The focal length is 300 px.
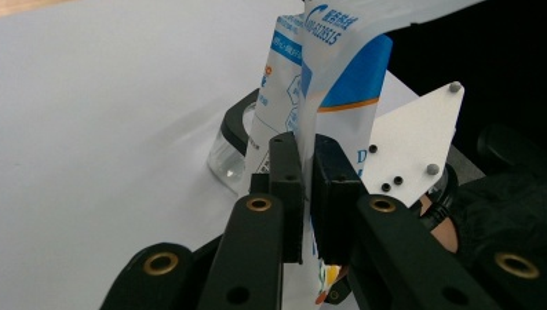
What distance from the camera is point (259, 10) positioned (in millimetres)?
501

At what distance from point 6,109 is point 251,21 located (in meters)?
0.34

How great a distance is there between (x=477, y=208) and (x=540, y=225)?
5.3 cm

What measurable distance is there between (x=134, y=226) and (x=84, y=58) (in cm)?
20.2

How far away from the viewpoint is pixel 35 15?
330 mm

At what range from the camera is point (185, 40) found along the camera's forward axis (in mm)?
398

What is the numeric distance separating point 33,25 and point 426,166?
408 mm

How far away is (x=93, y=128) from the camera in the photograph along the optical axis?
0.945 ft

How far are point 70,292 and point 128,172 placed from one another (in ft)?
0.35

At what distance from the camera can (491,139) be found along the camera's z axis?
0.33 metres

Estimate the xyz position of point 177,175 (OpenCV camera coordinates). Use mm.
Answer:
(-96, 20, 296)

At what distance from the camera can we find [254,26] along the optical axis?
471mm

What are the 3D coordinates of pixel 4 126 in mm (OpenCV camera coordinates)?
(-237, -26, 260)

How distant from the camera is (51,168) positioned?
25.6 cm

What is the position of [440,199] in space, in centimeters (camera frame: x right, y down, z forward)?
(8.8, 2.3, 15.7)

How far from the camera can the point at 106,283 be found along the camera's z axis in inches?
9.03

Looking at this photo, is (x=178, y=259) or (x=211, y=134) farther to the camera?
(x=211, y=134)

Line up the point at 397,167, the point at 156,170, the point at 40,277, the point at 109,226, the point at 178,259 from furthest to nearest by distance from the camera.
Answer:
1. the point at 156,170
2. the point at 109,226
3. the point at 40,277
4. the point at 397,167
5. the point at 178,259

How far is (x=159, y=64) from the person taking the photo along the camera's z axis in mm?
361

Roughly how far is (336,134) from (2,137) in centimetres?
29.6

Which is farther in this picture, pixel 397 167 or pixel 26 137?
pixel 26 137

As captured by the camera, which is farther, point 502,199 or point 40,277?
point 502,199

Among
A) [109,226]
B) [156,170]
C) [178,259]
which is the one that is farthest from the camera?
[156,170]
